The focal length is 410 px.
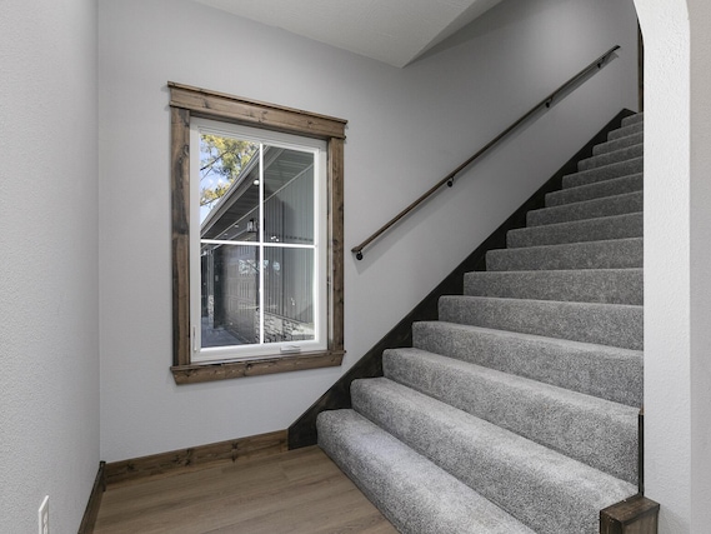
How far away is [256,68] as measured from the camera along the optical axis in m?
2.32

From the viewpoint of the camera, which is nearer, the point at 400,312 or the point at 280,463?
the point at 280,463

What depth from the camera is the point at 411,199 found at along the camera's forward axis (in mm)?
2827

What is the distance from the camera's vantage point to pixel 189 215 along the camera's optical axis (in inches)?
84.9

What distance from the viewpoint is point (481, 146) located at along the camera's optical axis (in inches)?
125

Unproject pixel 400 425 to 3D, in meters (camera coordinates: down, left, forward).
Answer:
(0.81, -0.23, 2.06)

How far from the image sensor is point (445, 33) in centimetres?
256

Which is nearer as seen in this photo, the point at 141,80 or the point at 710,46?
the point at 710,46

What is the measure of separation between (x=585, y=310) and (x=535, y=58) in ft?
8.62

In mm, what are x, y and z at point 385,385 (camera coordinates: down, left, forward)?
(711, -180, 2428)

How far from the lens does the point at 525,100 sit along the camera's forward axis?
11.2 ft

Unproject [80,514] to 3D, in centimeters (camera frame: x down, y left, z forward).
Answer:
(91, 101, 150)

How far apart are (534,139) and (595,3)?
1858 mm

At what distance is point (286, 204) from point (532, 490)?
1903 millimetres

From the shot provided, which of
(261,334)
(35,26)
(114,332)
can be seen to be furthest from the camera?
(261,334)

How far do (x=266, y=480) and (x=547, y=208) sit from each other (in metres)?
2.84

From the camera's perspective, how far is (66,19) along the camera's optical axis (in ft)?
4.41

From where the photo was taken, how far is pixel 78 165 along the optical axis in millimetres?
1513

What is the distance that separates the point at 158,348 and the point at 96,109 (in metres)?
1.19

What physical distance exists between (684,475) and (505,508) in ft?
1.91

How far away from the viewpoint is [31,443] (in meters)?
0.95

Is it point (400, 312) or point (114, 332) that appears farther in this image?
point (400, 312)

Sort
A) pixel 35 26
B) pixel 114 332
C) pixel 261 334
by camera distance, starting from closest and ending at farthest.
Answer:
pixel 35 26 → pixel 114 332 → pixel 261 334
